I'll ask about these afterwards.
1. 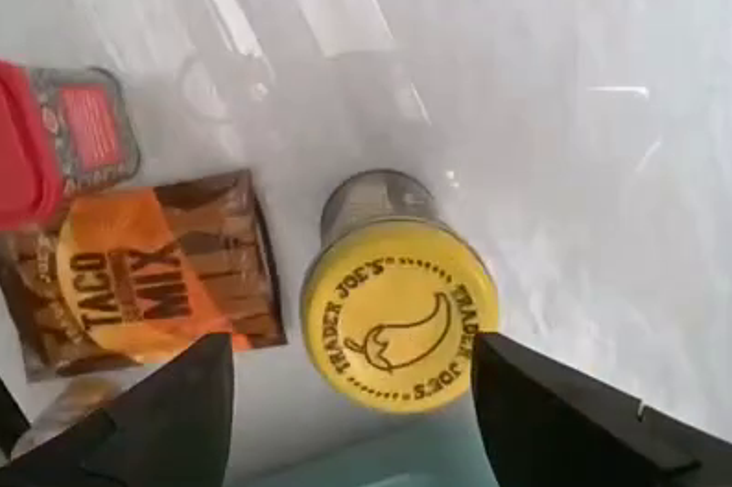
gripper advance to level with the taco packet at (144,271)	13.9 centimeters.
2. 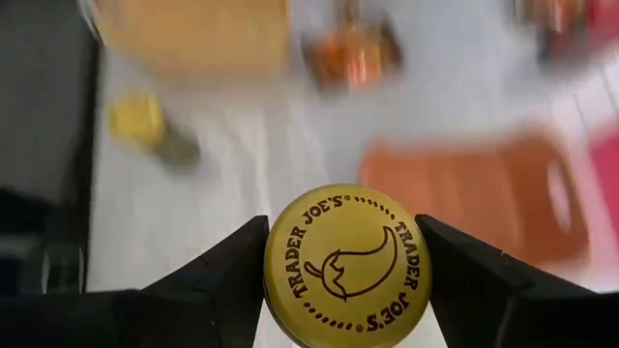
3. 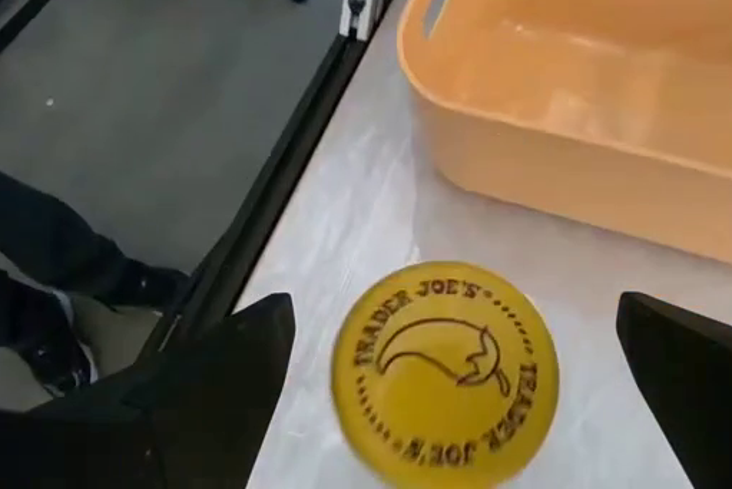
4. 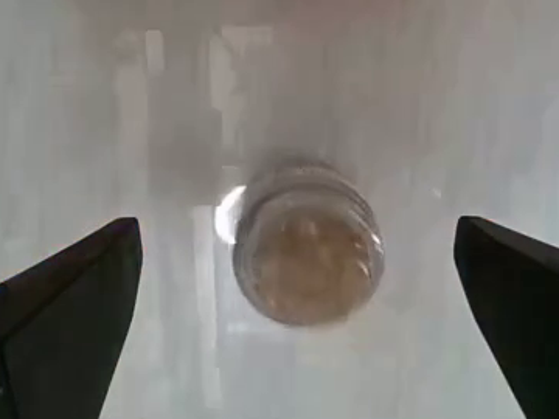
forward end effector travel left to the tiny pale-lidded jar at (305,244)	3.3 centimeters.
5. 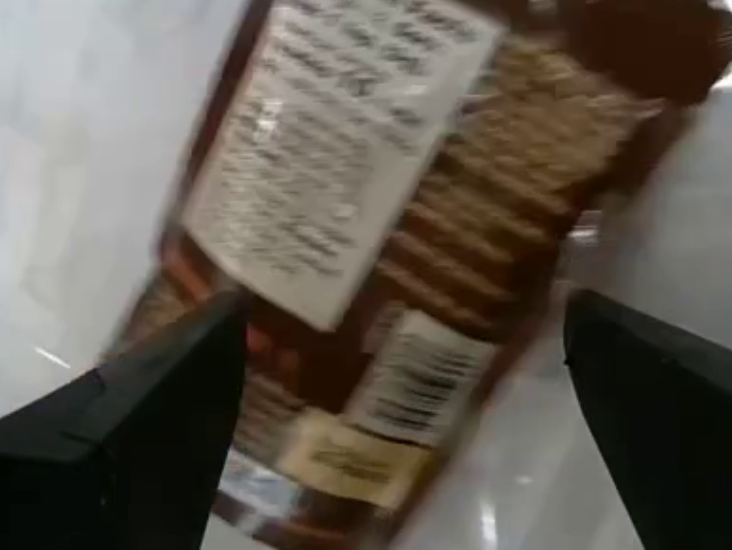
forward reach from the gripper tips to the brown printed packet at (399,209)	1.3 centimeters.
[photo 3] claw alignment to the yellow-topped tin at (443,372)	Left 0.5 centimeters / down 0.6 centimeters.
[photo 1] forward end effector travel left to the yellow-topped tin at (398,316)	4.0 centimeters.
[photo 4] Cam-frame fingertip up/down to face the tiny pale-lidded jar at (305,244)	Down.
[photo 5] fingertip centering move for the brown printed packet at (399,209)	Left 0.2 centimeters / up 1.5 centimeters.
